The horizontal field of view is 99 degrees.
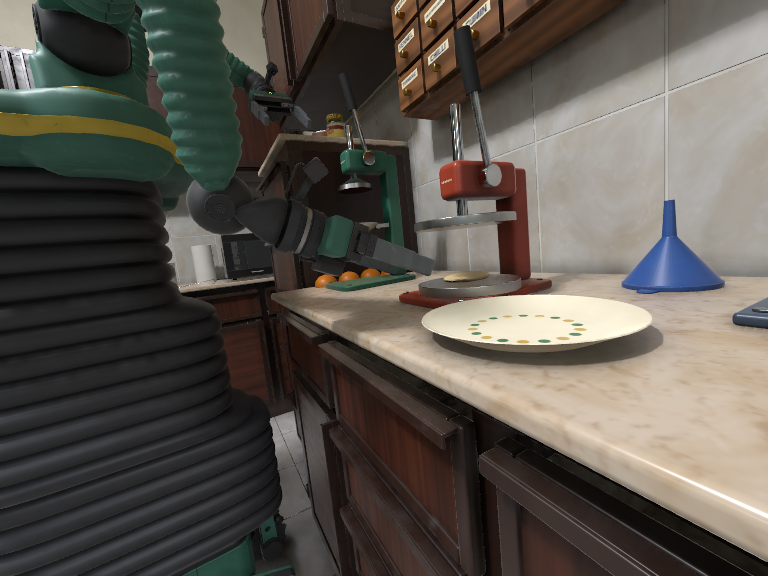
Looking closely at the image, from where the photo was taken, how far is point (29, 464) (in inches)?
20.69

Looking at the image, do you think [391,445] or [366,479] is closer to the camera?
[391,445]

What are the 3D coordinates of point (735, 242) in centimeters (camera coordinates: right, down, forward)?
(54.2, -7.0, 50.4)

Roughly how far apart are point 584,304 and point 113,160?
658mm

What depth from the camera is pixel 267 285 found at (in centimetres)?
191.3

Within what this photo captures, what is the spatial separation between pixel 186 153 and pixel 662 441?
1.403ft

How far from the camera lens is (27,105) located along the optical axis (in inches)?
16.30

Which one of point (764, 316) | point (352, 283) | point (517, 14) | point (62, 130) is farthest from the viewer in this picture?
point (352, 283)

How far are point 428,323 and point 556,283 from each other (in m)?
0.386

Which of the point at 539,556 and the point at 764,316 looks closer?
the point at 539,556

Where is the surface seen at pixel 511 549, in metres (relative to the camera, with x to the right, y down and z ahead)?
(0.100, 0.205, 0.256)

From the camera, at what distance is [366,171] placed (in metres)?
0.895

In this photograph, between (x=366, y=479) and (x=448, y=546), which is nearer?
(x=448, y=546)

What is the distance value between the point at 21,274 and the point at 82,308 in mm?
91

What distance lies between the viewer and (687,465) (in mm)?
133

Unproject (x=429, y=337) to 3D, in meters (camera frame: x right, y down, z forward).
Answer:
(0.049, 0.053, 0.352)

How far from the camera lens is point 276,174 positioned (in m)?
1.106

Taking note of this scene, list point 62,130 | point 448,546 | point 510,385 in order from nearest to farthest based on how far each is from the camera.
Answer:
point 510,385 < point 448,546 < point 62,130

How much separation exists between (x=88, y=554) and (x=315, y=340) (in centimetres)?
54.3

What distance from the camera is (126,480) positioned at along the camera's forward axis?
0.605m

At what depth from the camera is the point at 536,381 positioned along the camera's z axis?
222 mm

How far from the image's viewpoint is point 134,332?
0.590 meters

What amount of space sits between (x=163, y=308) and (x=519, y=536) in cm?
65.3
